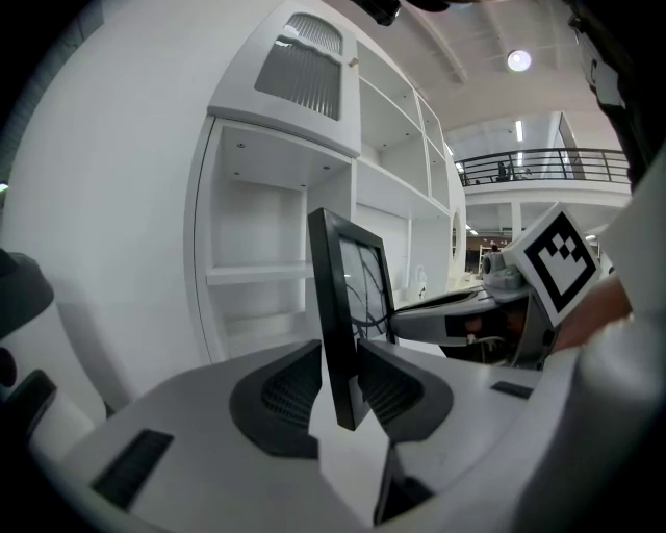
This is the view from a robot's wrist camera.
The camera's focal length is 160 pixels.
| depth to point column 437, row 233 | 76.9 cm |
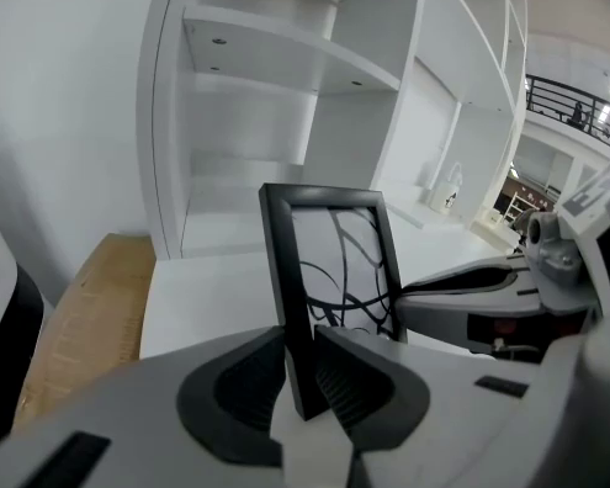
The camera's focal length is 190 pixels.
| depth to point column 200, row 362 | 6.1 cm |
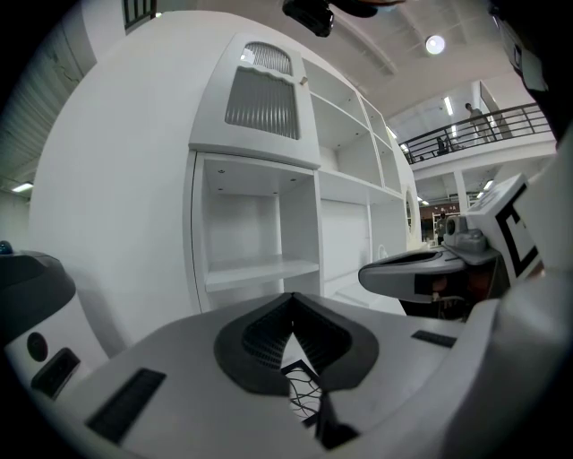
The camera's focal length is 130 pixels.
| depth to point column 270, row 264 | 35.0 cm |
